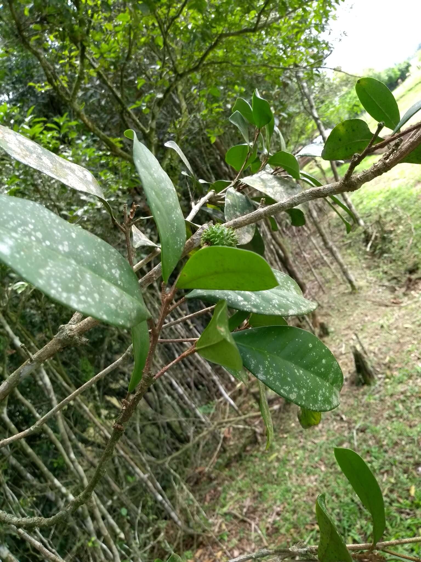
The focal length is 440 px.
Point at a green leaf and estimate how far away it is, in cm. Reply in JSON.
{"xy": [160, 205], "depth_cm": 20.8}
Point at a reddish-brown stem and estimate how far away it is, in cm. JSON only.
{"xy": [176, 361], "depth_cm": 23.0}
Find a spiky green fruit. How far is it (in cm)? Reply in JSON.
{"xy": [219, 236], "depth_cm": 24.4}
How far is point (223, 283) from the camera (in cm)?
18.9
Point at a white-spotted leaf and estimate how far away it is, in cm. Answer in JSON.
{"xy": [263, 299], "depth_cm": 22.9}
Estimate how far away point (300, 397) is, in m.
0.226
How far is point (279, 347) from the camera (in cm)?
23.2
